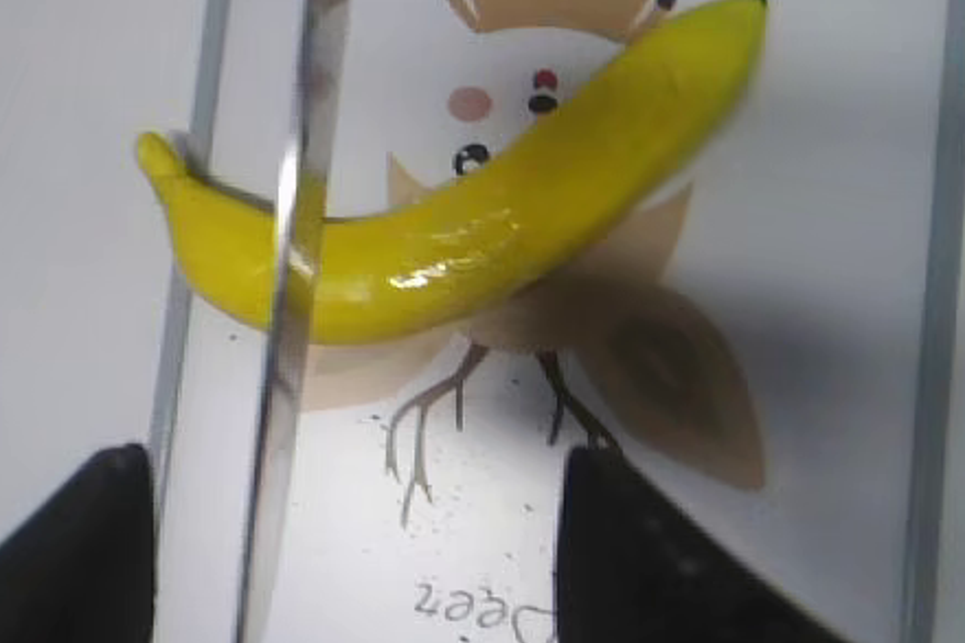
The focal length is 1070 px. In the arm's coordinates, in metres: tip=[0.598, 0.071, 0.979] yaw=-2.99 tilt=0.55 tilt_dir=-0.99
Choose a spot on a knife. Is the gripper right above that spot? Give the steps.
Knife: pixel (299, 209)
Where the gripper would land: (516, 447)
Gap right in the picture: about -0.061 m
Gap up in the picture: about 0.070 m
Picture right, in the arm's axes = (cos(yaw), sin(yaw)) = (cos(-2.99), sin(-2.99)) = (-0.989, -0.151)
Picture up, in the arm's axes = (-sin(yaw), cos(yaw)) = (0.151, -0.989)
Move = gap right * picture right + gap up * picture up = -0.061 * (-0.989, -0.151) + 0.070 * (0.151, -0.989) = (0.071, -0.060) m
Target = tip + move = (0.598, 0.071) + (0.071, -0.060) = (0.669, 0.011) m
Length of the move = sqrt(0.071^2 + (-0.060)^2) = 0.093 m
Lined up (within 0.02 m)? 0.093 >= 0.02, so no
